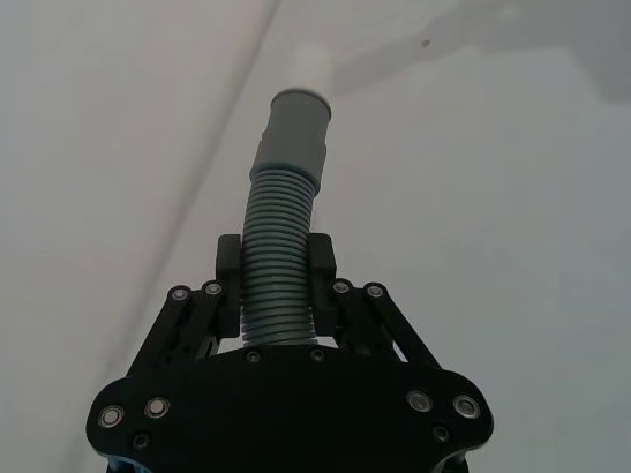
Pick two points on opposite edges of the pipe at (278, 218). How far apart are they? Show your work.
Real size ≈ 2.3 cm
Edges: (244, 216), (310, 220)
Apparent size = √((310 − 244)² + (220 − 216)²) = 66 px
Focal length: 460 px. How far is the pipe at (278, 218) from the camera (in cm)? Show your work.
Depth = focal length × real size ÷ apparent size = 460 × 2.3 ÷ 66 = 16.0 cm
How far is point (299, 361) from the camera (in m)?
0.10
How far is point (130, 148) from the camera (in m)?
0.36
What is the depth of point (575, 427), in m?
0.17
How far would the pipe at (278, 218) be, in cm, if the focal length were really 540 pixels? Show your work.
Depth = focal length × real size ÷ apparent size = 540 × 2.3 ÷ 66 = 18.8 cm
